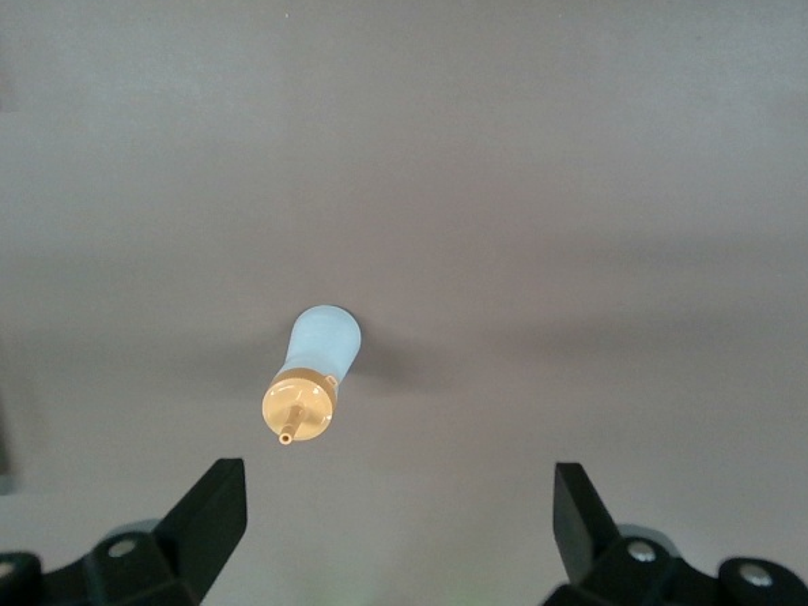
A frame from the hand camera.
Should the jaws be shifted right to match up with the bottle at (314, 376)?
no

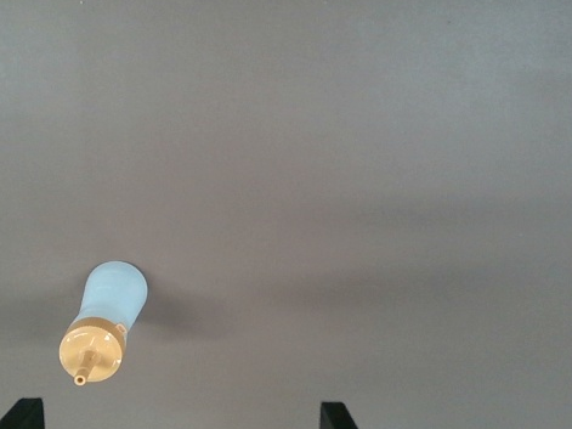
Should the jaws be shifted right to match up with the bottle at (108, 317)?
no

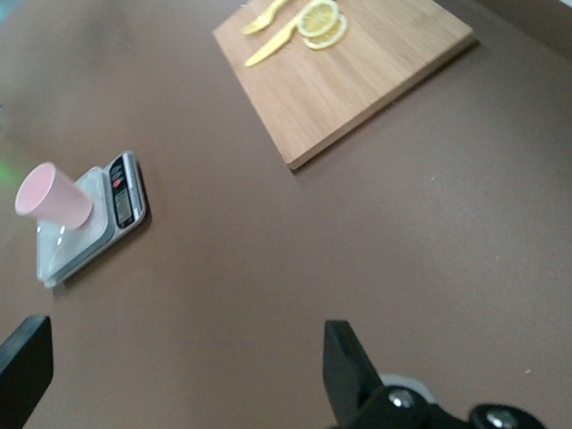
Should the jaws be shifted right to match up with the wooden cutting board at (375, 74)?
yes

